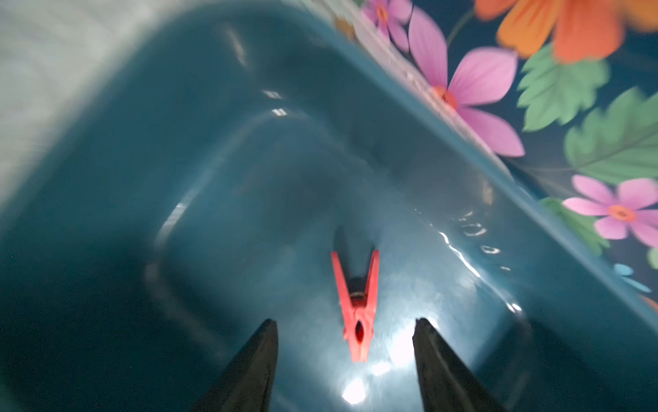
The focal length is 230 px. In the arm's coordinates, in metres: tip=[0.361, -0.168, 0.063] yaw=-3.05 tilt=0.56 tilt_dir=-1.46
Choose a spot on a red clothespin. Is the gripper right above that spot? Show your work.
Red clothespin: at (355, 307)
Spot straight below the gripper: (342, 300)
Gap right in the picture ≈ 0.008 m
Gap up in the picture ≈ -0.003 m
Picture right, in the arm's axes = (cos(yaw), sin(yaw)) = (cos(-3.05), sin(-3.05)) = (-0.996, -0.091)
Picture up, in the arm's axes = (-sin(yaw), cos(yaw)) = (0.091, -0.996)
Move = gap right · picture right + gap up · picture up = 0.008 · (-0.996, -0.091) + (-0.003) · (0.091, -0.996) = (-0.008, 0.002) m
Target = tip + move = (0.361, -0.168) + (-0.008, 0.002) = (0.353, -0.166) m
Length of the move = √((-0.008)² + 0.002²) = 0.008 m
Lined up (within 0.02 m)? 0.008 < 0.02, so yes
